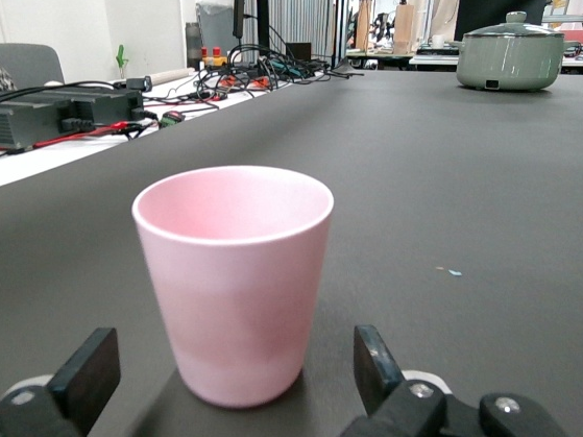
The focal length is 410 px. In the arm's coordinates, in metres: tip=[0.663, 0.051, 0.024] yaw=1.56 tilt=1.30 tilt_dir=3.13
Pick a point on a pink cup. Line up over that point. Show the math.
Pink cup: pixel (234, 283)
Where the gripper would land: (241, 392)
Offset right in the picture ≈ 0.002 m
Offset up in the picture ≈ -0.020 m, after correcting for the viewing angle (in raw pixels, the point is above the landing spot)
Picture right, in the arm's axes = (cos(yaw), sin(yaw)) = (cos(1.56), sin(1.56)) = (0.011, 1.000)
Picture up, in the arm's axes = (-sin(yaw), cos(yaw)) = (-1.000, 0.011)
Move = offset right × picture right + offset up × picture up = 0.002 × (0.011, 1.000) + (-0.020) × (-1.000, 0.011) = (0.020, 0.002) m
Target = tip + move = (0.663, 0.051) + (0.020, 0.002) = (0.683, 0.053) m
Length of the move = √(0.020² + 0.002²) = 0.02010 m
Lined up before the move (within 0.02 m)? 0.02010 ≥ 0.02, so no
